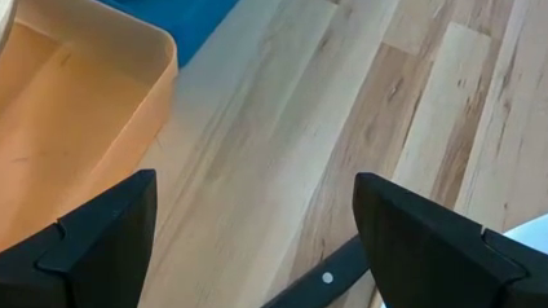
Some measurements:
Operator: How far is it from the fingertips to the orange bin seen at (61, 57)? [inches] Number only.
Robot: 10.4
